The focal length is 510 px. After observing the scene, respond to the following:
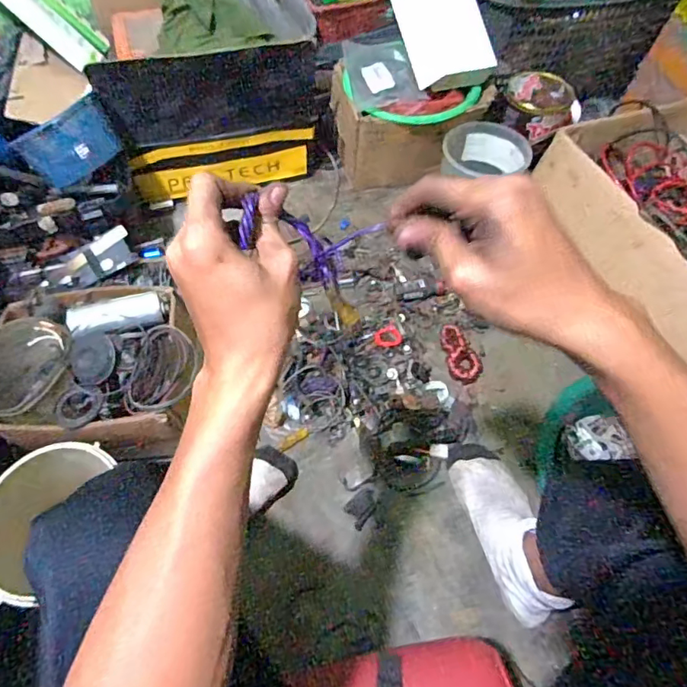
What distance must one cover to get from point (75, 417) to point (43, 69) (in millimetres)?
777

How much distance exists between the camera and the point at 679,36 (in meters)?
1.097

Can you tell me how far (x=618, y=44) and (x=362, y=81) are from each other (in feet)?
2.138

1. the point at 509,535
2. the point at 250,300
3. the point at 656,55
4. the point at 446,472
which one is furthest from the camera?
the point at 656,55

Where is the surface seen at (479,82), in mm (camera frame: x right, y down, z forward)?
(271, -528, 1017)

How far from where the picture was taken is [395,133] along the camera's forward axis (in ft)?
3.296

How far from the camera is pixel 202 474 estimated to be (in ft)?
0.895

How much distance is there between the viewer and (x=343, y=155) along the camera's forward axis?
116.2 cm

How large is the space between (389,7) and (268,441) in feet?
2.929

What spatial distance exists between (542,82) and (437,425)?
0.835 metres

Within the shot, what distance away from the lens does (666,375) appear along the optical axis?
0.271 m

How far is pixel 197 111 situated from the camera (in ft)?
3.200

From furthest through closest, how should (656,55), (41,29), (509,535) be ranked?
(656,55)
(41,29)
(509,535)

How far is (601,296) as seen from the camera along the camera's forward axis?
27.6 cm

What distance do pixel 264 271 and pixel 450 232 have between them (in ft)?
0.362

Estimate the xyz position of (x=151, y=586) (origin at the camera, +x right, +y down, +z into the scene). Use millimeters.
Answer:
(-98, 123, 258)

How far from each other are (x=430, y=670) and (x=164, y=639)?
1.256 ft

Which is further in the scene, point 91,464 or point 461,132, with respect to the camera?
point 461,132

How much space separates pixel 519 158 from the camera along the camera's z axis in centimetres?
103.4

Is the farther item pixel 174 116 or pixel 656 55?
pixel 656 55

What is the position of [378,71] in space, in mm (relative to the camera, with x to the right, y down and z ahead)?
(66, -543, 987)

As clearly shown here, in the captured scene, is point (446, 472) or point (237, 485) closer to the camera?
point (237, 485)

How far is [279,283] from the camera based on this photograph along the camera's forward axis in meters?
0.283
